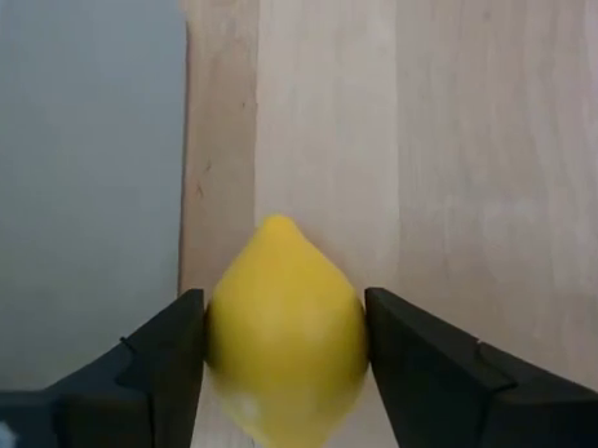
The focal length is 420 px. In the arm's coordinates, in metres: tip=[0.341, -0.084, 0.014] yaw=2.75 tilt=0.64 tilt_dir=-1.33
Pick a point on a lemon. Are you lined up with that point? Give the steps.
Lemon: pixel (284, 331)
Where the gripper would land if it went straight down: (285, 306)
Gap right in the picture ≈ 0.006 m
Gap up in the picture ≈ -0.004 m
Picture right, in the arm's axes = (cos(yaw), sin(yaw)) = (cos(2.75), sin(2.75)) = (-0.924, 0.382)
Picture up, in the arm's axes = (-sin(yaw), cos(yaw)) = (-0.382, -0.924)
Move = gap right × picture right + gap up × picture up = 0.006 × (-0.924, 0.382) + (-0.004) × (-0.382, -0.924) = (-0.004, 0.006) m
Target = tip + move = (0.341, -0.084) + (-0.004, 0.006) = (0.337, -0.078) m
Distance to move = √((-0.004)² + 0.006²) = 0.007 m
Lined up (within 0.02 m)? 0.007 < 0.02, so yes
